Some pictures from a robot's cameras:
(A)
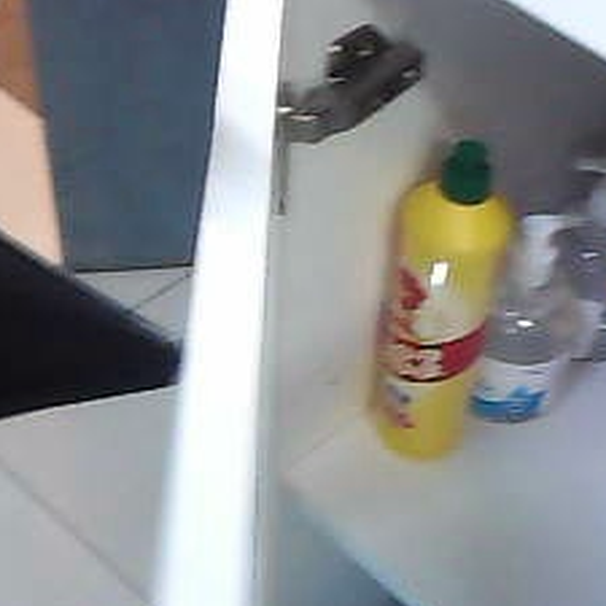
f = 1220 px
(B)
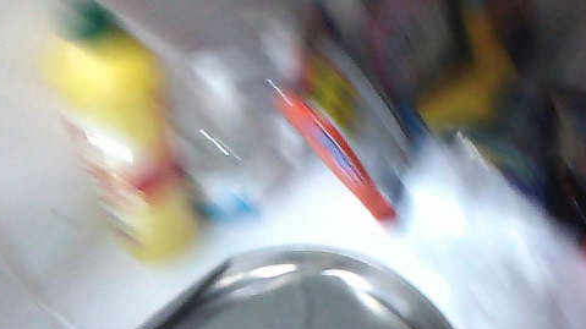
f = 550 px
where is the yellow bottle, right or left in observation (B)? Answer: left
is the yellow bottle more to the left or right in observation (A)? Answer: right
